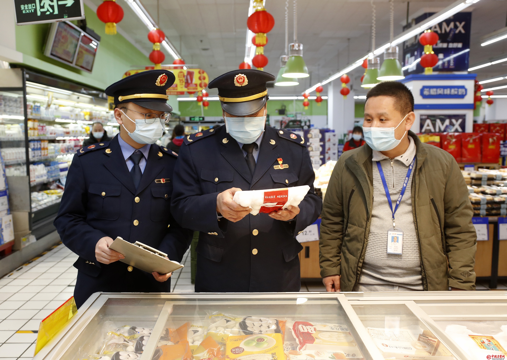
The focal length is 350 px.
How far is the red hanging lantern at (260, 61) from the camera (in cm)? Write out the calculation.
Opposite edges: (264, 54), (255, 66)
Actual size ≈ 26.2 cm
Apparent size = √((264 - 255)² + (66 - 54)²) = 15 px
Distance from the camera = focal length · actual size / apparent size = 350 · 26.2 / 15 = 611.3 cm
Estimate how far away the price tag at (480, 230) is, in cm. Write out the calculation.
Opposite edges: (480, 216), (480, 240)
Actual size ≈ 27.4 cm
Apparent size = 240 - 216 = 24 px
Distance from the camera = focal length · actual size / apparent size = 350 · 27.4 / 24 = 399.6 cm
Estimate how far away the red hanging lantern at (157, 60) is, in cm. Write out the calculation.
Opposite edges: (157, 50), (157, 68)
Actual size ≈ 32.7 cm
Apparent size = 68 - 50 = 18 px
Distance from the camera = focal length · actual size / apparent size = 350 · 32.7 / 18 = 635.8 cm
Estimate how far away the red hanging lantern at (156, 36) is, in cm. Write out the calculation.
Opposite edges: (147, 35), (165, 35)
Actual size ≈ 30.4 cm
Apparent size = 165 - 147 = 18 px
Distance from the camera = focal length · actual size / apparent size = 350 · 30.4 / 18 = 591.1 cm
